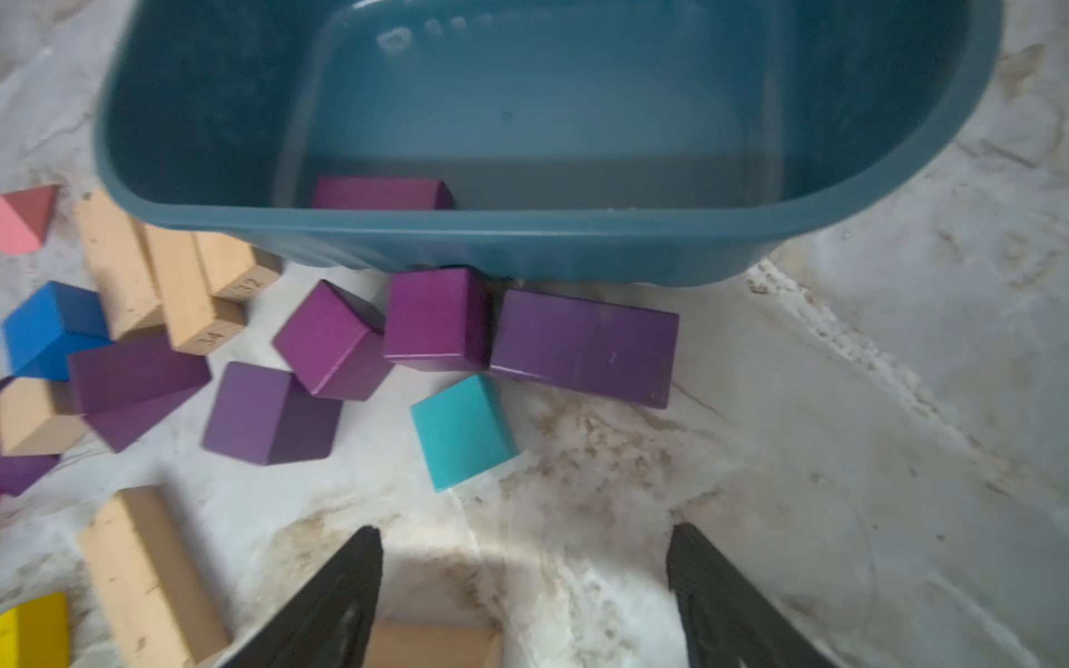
- required jaw opening for the teal cube: 31 millimetres
- straight-line distance the storage bin @ (519, 226) to the teal cube @ (464, 430): 70 millimetres
- front-most of the teal cube, the storage bin: the storage bin
